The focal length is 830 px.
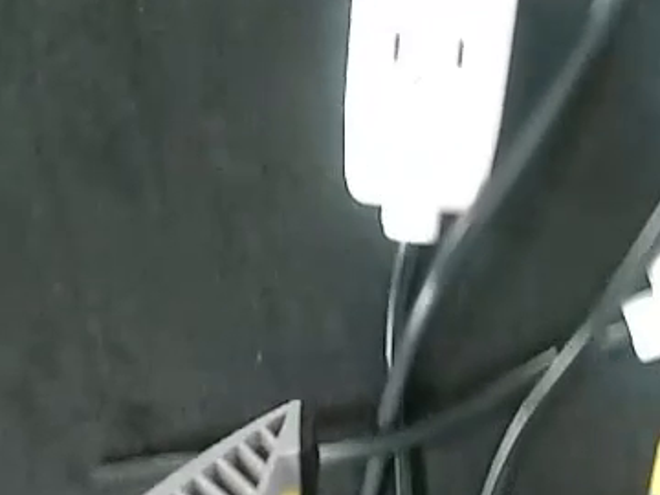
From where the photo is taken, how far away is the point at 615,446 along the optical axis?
0.196m

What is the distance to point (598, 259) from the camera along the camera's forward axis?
19.5cm

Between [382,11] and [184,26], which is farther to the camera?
[184,26]

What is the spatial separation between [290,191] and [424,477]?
0.258 ft

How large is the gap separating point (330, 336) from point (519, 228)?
5.3cm

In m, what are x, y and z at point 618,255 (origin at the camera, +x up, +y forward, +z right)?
(-0.002, 0.194, 0.068)

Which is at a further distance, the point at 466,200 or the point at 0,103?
the point at 0,103

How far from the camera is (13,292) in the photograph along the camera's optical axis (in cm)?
21.6

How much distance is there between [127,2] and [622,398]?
15.3cm

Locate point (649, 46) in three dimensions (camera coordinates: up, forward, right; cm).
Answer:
(4.6, 19.1, 7.3)

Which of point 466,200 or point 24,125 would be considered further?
point 24,125

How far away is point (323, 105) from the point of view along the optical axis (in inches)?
7.97

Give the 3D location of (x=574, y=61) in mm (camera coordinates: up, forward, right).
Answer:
(43, 193, 57)

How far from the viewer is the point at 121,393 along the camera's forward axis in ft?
0.701

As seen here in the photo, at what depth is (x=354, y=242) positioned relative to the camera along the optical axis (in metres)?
0.203

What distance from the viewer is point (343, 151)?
0.663ft

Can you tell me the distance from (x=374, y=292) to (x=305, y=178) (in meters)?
0.032

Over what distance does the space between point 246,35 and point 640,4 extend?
0.092 metres

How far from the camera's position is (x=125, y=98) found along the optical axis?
0.686ft

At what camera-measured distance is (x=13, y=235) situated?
0.705 feet
